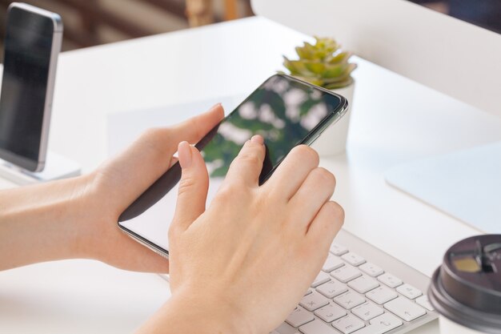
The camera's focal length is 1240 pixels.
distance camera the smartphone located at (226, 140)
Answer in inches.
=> 29.1 inches
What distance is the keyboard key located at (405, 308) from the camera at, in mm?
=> 656 millimetres
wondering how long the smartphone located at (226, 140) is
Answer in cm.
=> 14.3 centimetres
